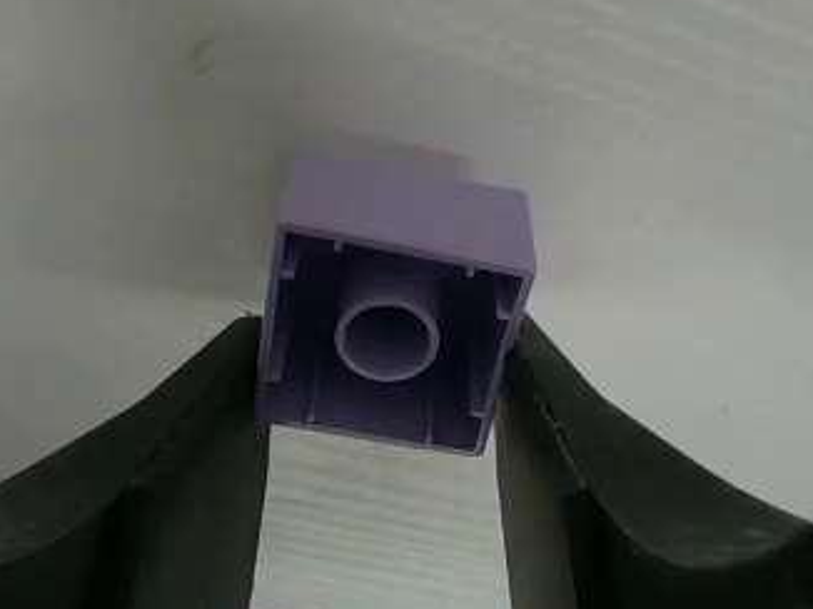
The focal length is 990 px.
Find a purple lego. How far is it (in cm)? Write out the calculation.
Pixel: (405, 268)
Edges: (375, 438), (418, 170)
Apparent size = sqrt((418 - 375)^2 + (438 - 170)^2) = 271 px
Real size ≈ 3.8 cm
Distance from the camera = focal length * real size / apparent size = 990 * 3.8 / 271 = 13.9 cm
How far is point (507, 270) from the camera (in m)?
0.122
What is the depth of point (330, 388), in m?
0.138
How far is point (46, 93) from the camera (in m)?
0.143
